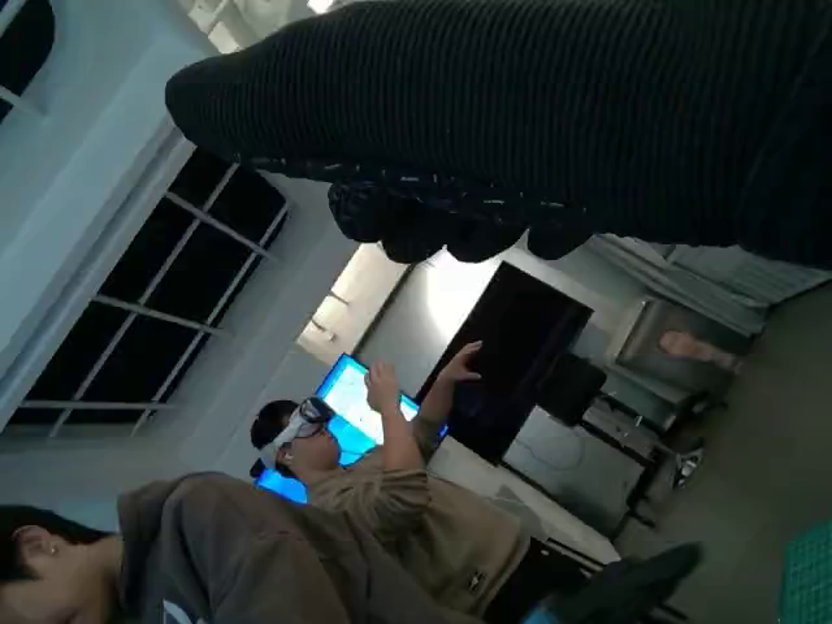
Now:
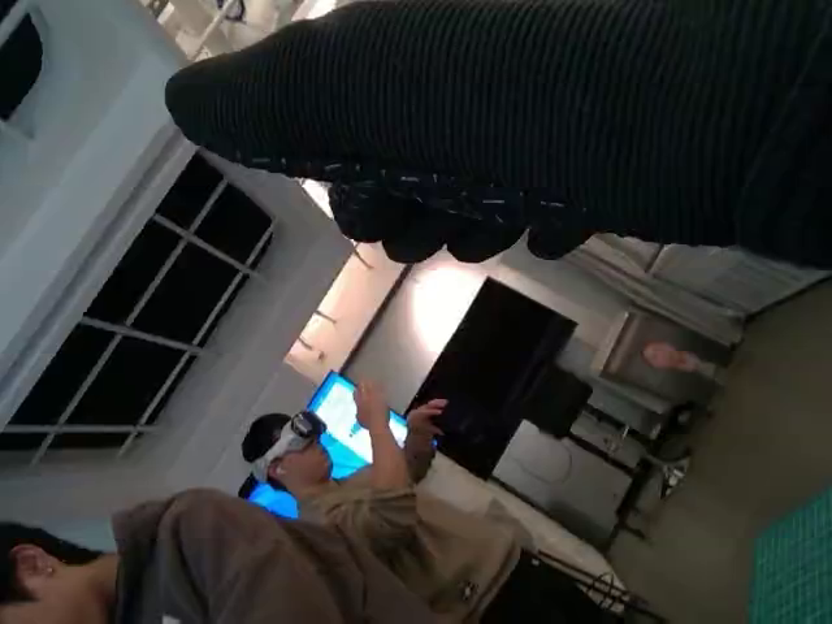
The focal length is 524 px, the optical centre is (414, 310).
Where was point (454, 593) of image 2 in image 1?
[461, 582]
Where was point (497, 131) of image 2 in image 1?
on the gripper
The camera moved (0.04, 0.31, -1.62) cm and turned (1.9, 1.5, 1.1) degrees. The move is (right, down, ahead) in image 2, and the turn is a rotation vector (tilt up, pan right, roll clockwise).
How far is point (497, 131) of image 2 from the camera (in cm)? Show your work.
In image 1: it moves with the camera, so can't triangulate
Depth by eye: about 7.1 cm
